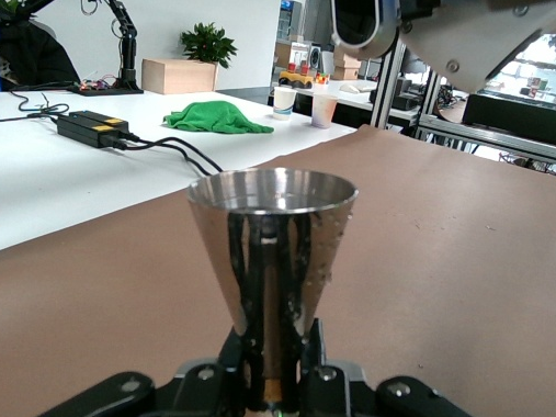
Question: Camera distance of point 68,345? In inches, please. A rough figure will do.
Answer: Estimated at 12 in.

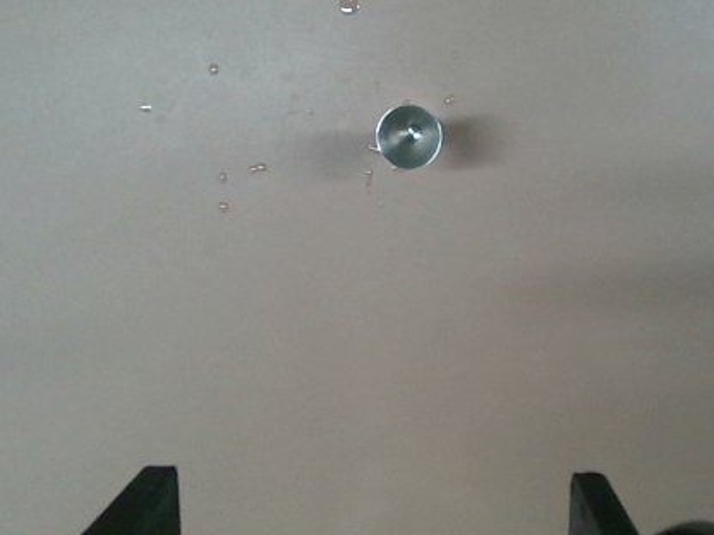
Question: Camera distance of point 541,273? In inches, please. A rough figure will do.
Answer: Estimated at 24 in.

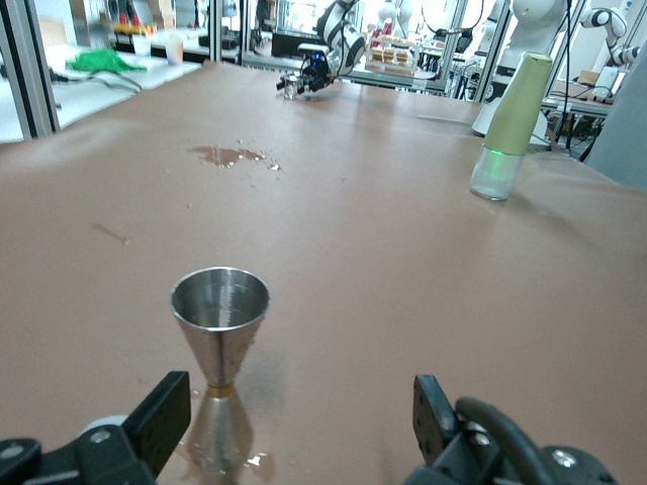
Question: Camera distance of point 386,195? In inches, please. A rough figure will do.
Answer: Estimated at 25 in.

